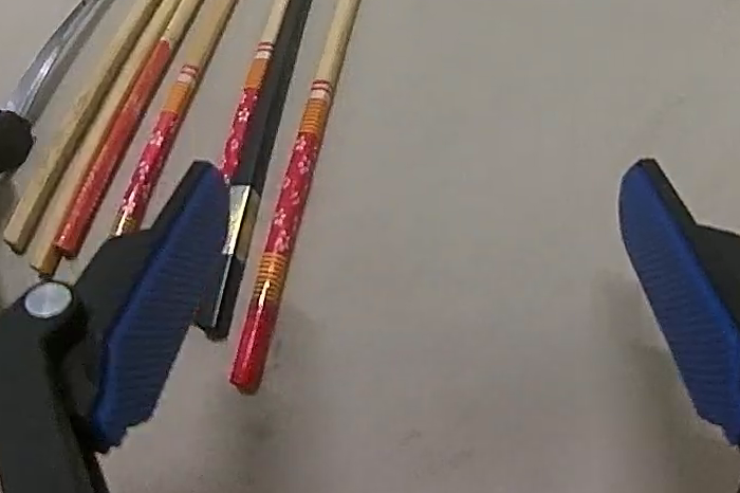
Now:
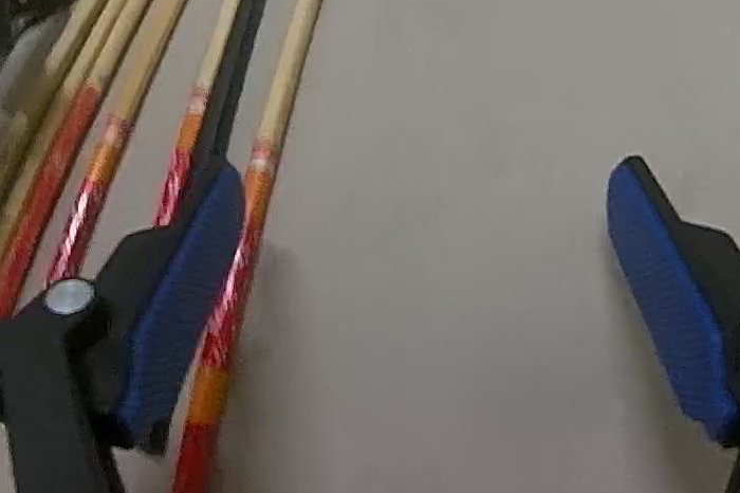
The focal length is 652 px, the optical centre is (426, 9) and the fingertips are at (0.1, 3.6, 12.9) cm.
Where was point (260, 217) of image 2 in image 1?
[300, 205]
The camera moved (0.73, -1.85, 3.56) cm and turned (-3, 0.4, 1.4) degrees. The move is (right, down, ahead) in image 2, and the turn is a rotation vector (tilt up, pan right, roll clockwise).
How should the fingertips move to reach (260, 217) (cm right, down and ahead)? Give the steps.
In image 1: (300, 205)
Lens distortion: too large to triangulate
Depth by eye: about 14.0 cm
Right of the camera: about -3.8 cm
Down from the camera: about 4.8 cm
Offset = (right, down, depth) - fingertips = (-3.8, 4.8, 14.0) - (0.1, 3.6, 12.9) = (-3.9, 1.2, 1.1) cm
Between the fingers? maybe
